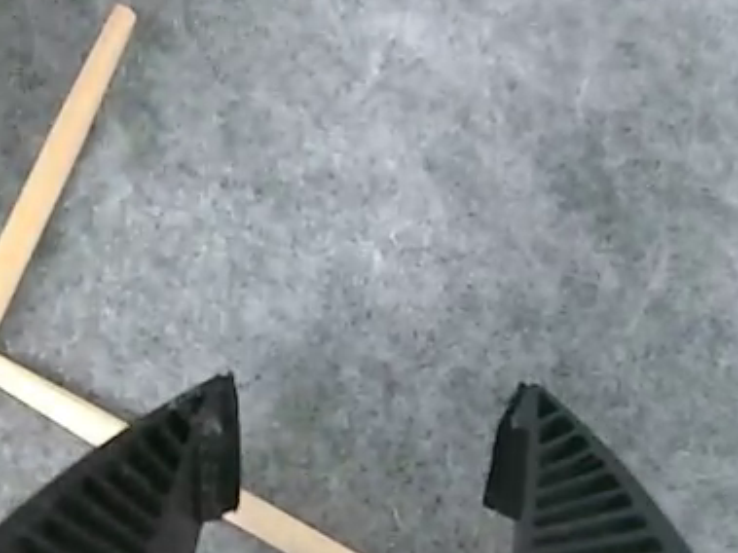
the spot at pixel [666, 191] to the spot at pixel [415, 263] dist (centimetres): 5.1
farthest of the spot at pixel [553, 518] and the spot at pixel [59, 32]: spot at pixel [59, 32]
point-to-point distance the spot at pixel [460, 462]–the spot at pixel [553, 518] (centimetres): 5.2
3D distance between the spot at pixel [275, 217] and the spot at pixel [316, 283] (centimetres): 1.4
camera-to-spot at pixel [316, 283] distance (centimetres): 15.5
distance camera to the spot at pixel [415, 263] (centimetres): 15.9
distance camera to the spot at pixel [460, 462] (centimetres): 15.5
